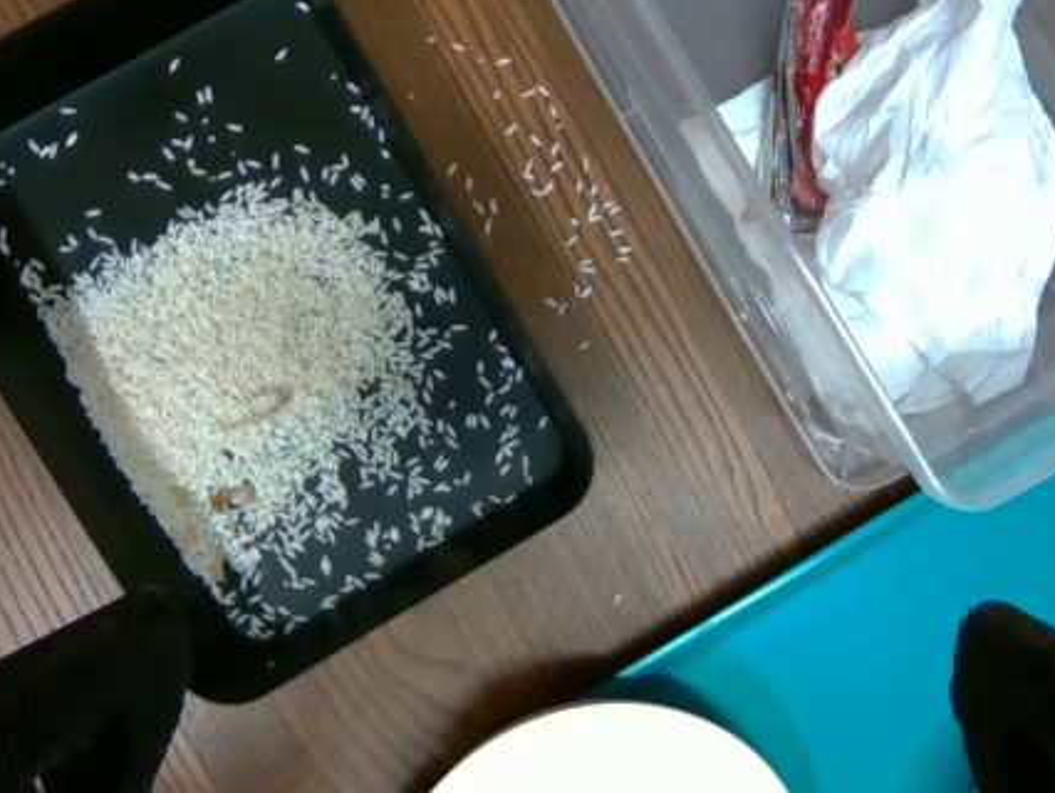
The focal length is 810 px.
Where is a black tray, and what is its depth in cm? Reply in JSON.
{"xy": [90, 53], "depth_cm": 32.8}
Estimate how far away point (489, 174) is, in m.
0.358
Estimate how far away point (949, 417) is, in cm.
36.8
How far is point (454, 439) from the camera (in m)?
0.356
